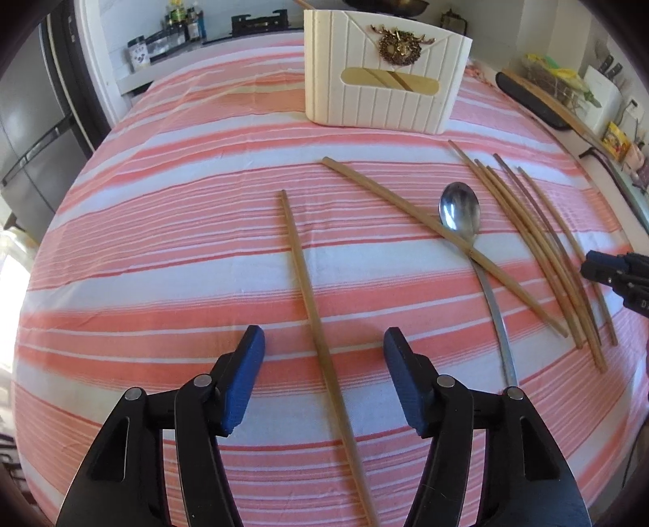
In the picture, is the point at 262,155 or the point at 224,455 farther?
the point at 262,155

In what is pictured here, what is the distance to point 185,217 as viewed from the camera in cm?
16.1

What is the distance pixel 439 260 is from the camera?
14.6 centimetres

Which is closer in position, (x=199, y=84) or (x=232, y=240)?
(x=232, y=240)

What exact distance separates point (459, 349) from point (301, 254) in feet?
0.345

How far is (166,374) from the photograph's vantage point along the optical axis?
0.107 meters

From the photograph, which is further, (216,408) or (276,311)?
(276,311)

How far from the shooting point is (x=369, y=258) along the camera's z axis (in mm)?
146

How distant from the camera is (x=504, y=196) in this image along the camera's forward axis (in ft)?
0.586

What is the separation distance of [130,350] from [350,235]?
0.506 feet

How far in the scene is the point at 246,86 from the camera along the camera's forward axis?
0.947ft

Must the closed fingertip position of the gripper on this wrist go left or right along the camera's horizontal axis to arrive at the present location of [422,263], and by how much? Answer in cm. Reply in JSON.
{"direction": "right", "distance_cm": 6.1}

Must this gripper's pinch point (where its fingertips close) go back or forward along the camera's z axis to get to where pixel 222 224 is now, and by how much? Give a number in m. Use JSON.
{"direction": "forward", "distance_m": 0.026}

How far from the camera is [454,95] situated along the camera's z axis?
18.3 cm

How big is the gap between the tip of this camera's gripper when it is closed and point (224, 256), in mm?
74

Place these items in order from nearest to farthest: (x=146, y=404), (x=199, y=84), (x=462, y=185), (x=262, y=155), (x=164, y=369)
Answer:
(x=146, y=404)
(x=164, y=369)
(x=462, y=185)
(x=262, y=155)
(x=199, y=84)

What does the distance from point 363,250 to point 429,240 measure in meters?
0.047

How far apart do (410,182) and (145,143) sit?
0.979ft

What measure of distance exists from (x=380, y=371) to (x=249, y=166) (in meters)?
0.176

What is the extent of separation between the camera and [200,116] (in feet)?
0.791

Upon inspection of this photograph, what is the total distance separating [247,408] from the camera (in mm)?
102

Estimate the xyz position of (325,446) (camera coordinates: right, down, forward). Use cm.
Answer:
(0.2, 8.2, 9.4)

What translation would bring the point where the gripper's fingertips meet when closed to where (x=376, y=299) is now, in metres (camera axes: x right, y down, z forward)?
(0.030, -0.018, 0.002)

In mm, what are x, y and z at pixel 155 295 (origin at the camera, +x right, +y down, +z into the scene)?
(-103, 17, 130)

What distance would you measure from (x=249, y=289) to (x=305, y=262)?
35 mm

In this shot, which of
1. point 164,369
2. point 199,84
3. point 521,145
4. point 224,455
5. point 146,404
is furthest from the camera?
point 199,84

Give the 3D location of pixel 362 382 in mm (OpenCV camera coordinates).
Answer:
(20, 55, 111)
